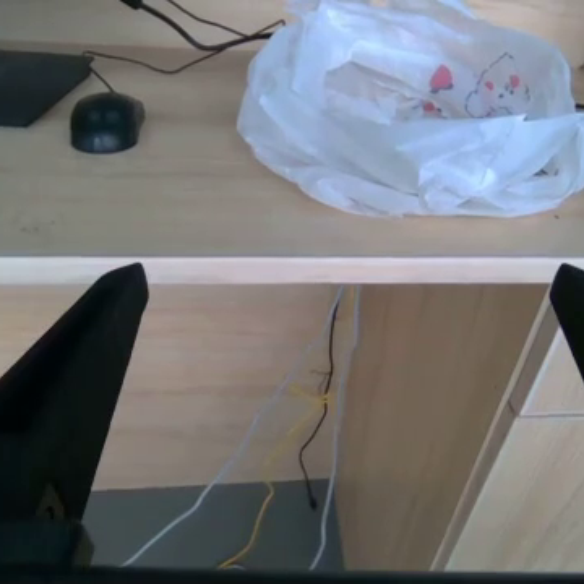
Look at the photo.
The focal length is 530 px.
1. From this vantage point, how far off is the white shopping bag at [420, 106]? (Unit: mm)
526 millimetres
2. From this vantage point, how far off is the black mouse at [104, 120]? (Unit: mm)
411 millimetres
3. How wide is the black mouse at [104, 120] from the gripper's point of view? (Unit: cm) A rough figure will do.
5 centimetres
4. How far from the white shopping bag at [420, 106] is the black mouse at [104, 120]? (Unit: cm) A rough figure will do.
30 centimetres
